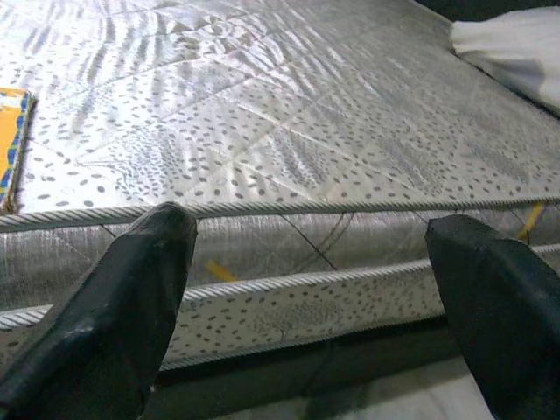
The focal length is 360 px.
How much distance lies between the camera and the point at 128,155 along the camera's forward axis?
0.326 m

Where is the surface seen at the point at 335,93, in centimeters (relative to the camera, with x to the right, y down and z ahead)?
(8.3, -17.3, 54.3)

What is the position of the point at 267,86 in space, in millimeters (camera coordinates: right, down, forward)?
(-19, -171, 506)

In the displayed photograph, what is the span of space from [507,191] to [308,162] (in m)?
0.257

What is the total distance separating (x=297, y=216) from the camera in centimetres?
32.0

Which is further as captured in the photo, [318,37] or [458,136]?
[318,37]

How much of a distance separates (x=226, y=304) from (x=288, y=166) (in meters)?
0.149

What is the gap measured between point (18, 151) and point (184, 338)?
0.218 m

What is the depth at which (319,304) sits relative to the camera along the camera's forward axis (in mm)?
373

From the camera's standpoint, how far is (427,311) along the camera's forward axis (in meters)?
0.487

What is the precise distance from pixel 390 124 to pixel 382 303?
0.811 ft

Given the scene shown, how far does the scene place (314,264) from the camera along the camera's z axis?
0.334 m

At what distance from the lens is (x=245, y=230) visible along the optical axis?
0.988ft

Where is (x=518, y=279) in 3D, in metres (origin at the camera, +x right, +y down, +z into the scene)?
(0.044, 0.013, 0.066)

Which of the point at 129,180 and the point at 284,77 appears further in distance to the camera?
the point at 284,77

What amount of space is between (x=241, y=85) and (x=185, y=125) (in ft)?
0.464

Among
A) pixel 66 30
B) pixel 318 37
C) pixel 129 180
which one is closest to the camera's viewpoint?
pixel 129 180

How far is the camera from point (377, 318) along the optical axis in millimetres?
451

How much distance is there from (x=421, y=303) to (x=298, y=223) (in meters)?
0.242

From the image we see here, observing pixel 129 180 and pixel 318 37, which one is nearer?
pixel 129 180

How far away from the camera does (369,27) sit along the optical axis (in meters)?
0.953

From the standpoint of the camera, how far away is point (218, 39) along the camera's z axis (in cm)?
60.7

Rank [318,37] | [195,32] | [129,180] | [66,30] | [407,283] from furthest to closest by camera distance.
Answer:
[318,37], [195,32], [66,30], [407,283], [129,180]
